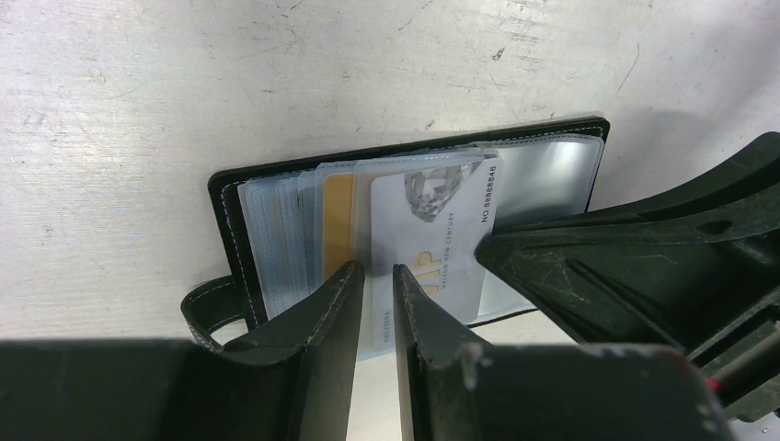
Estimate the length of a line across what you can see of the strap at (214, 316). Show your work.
Physical span ≈ 2.2 cm
Edge pixels: (189, 327), (242, 304)
Span in pixels = √((242 − 189)² + (327 − 304)²) = 58 px
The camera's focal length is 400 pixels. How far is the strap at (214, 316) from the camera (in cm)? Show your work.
Depth = focal length × physical span ÷ span in pixels = 400 × 2.2 ÷ 58 = 15.2 cm
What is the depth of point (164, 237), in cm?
13.2
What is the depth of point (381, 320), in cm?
17.5
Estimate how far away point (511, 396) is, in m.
0.030
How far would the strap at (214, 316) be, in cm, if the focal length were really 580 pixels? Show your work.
Depth = focal length × physical span ÷ span in pixels = 580 × 2.2 ÷ 58 = 22.0 cm
